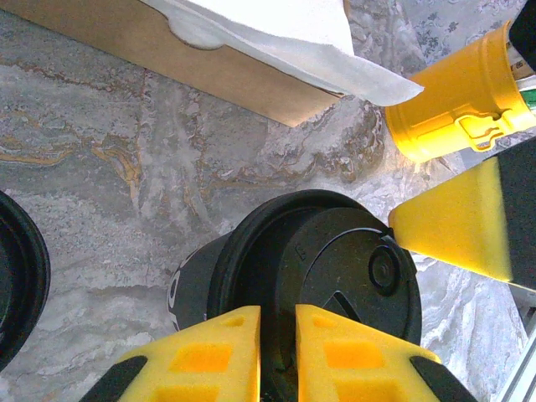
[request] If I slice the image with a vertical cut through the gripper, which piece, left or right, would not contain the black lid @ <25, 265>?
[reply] right
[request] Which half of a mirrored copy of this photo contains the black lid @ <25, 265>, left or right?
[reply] right
